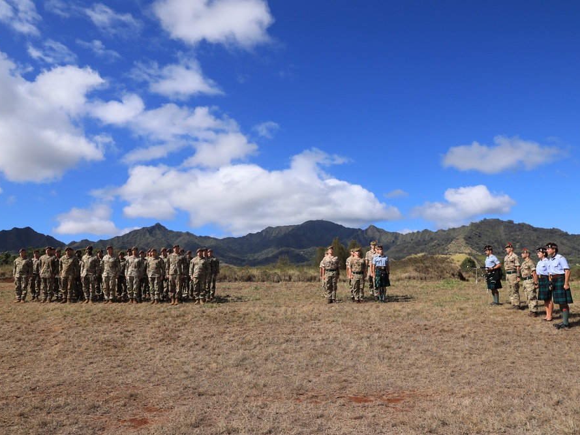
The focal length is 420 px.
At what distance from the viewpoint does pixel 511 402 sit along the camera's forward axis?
5.57m

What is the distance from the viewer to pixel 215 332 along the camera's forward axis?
1054 cm

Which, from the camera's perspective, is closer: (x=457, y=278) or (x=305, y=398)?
(x=305, y=398)

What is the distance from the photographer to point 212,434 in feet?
16.0

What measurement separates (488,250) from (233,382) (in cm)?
1060

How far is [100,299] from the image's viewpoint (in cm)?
1664

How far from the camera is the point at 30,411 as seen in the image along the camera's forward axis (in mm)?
5679

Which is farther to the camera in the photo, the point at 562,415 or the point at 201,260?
the point at 201,260

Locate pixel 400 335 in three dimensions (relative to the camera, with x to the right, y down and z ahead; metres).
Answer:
(2.64, 2.83, 9.96)

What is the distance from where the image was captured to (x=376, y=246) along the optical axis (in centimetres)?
1634

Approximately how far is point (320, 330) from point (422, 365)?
3.37m

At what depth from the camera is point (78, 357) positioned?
28.1 feet

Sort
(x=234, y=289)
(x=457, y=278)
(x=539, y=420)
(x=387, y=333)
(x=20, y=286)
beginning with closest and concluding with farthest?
(x=539, y=420) → (x=387, y=333) → (x=20, y=286) → (x=234, y=289) → (x=457, y=278)

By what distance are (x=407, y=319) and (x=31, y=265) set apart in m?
14.7

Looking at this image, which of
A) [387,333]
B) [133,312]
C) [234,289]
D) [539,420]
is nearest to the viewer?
[539,420]

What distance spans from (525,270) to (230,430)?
1039cm

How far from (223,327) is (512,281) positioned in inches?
346

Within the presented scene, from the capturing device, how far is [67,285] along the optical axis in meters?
16.4

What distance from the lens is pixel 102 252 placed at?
1691 cm

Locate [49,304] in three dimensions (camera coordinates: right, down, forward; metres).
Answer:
(-8.85, 3.21, 15.55)

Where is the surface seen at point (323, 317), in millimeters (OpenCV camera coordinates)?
(977, 2945, 12187)

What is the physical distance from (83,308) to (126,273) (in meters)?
2.18

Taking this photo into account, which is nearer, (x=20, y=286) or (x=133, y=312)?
(x=133, y=312)
